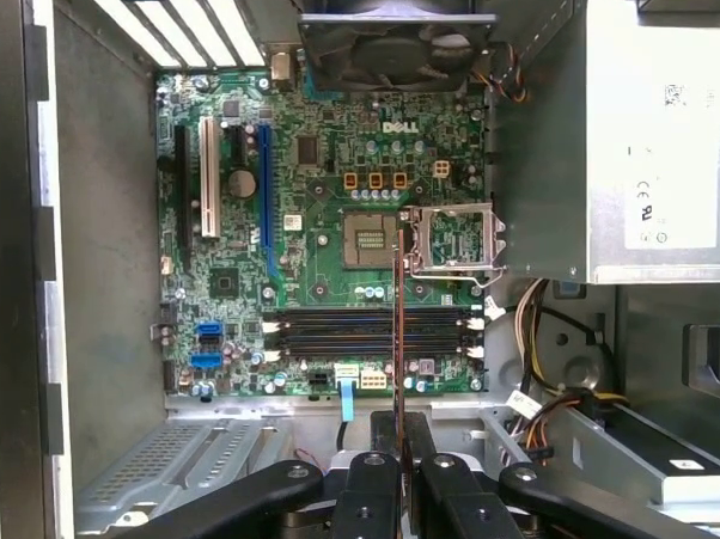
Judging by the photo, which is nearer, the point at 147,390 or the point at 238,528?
the point at 238,528

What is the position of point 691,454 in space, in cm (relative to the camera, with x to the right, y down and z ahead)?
(17.4, 9.7, 24.1)

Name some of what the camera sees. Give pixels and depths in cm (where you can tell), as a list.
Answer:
- ram (398,312)
- processor socket (372,239): 35.6 cm

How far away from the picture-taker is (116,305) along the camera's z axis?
300mm

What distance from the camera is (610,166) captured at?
0.704 feet

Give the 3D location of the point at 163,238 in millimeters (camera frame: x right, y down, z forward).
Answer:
(-148, -23, 356)

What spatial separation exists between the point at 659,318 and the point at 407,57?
23.2 cm

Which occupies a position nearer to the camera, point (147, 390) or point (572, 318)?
point (147, 390)

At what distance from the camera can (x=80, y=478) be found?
0.836 ft

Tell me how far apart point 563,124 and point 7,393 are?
0.287 m

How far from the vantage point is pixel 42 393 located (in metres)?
0.206

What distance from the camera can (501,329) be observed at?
14.48 inches

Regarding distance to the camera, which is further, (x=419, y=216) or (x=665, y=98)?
(x=419, y=216)

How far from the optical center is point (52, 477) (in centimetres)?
20.9

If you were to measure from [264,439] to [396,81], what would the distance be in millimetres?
261

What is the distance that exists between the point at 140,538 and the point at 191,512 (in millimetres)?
12

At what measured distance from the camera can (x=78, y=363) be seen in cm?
25.9

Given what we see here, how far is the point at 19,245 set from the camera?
0.658 feet
